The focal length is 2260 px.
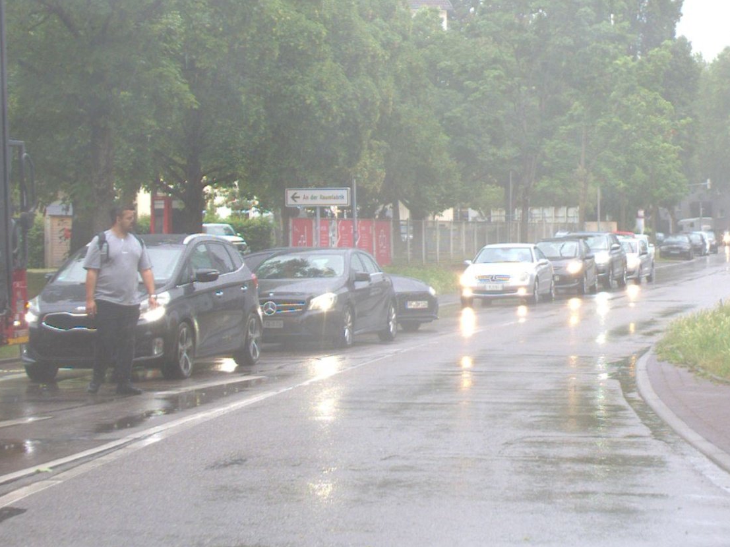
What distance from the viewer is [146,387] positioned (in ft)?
72.0

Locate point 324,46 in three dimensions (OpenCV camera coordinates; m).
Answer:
(-0.91, -5.02, 50.30)

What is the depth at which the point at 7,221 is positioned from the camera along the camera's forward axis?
1936cm

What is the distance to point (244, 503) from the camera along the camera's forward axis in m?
12.4

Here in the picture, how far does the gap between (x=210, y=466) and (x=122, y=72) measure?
63.7 ft

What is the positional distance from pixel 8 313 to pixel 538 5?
52.8 m

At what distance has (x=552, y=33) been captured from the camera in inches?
2922

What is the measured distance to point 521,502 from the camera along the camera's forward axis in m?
13.0

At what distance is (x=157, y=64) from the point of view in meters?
34.7

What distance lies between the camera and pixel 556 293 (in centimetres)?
5102

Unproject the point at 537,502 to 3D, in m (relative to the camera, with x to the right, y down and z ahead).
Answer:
(0.99, 1.31, 13.00)

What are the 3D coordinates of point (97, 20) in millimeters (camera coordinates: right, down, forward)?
(-4393, -4135, 37247)

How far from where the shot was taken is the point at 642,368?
26605mm

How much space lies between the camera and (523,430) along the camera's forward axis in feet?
58.5

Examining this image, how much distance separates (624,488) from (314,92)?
36.4 meters
